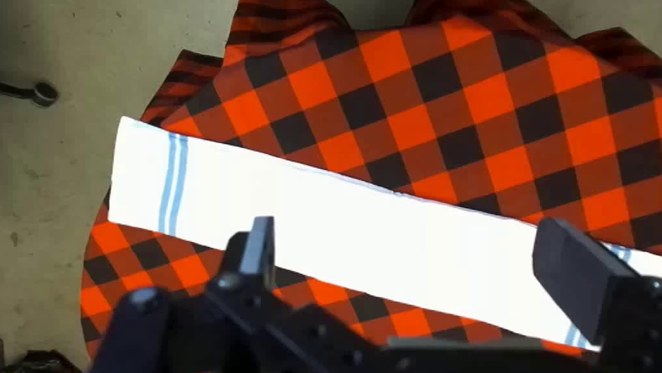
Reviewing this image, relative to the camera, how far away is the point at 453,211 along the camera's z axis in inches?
20.78

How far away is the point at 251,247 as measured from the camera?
0.136 m

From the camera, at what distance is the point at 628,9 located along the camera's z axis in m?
1.094

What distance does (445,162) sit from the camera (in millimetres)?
513

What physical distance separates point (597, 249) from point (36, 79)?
1.519 meters

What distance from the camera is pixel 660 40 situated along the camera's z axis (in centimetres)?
111.3

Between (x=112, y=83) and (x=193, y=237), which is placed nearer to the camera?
(x=193, y=237)

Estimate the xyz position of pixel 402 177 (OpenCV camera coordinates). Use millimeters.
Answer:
(79, -10, 527)

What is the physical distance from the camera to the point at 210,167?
1.779ft

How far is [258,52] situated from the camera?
50.9 cm

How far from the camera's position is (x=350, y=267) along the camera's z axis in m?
0.575

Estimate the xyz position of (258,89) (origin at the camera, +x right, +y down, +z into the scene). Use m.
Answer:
(-0.079, -0.105, 0.506)

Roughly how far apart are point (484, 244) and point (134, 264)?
1.454 feet

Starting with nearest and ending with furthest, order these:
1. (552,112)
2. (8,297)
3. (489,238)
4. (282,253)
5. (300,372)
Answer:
(300,372), (552,112), (489,238), (282,253), (8,297)

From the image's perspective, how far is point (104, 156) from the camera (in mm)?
1390

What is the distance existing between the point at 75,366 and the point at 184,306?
1.978 metres

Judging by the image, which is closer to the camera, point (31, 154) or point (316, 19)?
point (316, 19)

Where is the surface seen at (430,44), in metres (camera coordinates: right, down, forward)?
(0.097, -0.140, 0.467)

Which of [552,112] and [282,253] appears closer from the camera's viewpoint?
[552,112]

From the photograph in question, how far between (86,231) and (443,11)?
136.6cm

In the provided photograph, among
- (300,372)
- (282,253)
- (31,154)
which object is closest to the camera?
(300,372)

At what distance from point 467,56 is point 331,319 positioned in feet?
1.389

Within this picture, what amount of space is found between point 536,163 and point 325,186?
222mm
